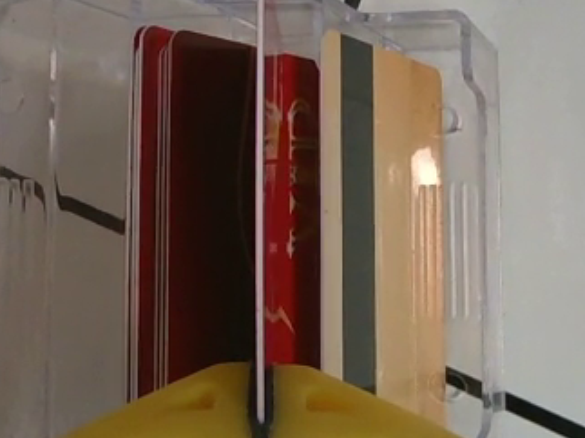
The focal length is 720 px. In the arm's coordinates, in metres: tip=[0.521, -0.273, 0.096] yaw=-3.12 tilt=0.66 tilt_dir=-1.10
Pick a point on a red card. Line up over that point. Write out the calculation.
Red card: pixel (201, 210)
Where the gripper would land: (369, 323)
Gap right in the image ≈ -0.015 m
Gap up in the image ≈ 0.025 m
Image right, in the arm's axes = (cos(yaw), sin(yaw)) = (cos(-3.12), sin(-3.12)) = (-1.000, -0.022)
Image up, in the arm's axes = (-sin(yaw), cos(yaw)) = (0.022, -1.000)
Move = gap right × image right + gap up × image up = -0.015 × (-1.000, -0.022) + 0.025 × (0.022, -1.000) = (0.016, -0.025) m
New position = tip + move = (0.521, -0.273) + (0.016, -0.025) = (0.537, -0.298) m
Distance to move = √(0.016² + (-0.025)²) = 0.030 m
Lined up before moving (within 0.02 m)? 0.030 ≥ 0.02, so no
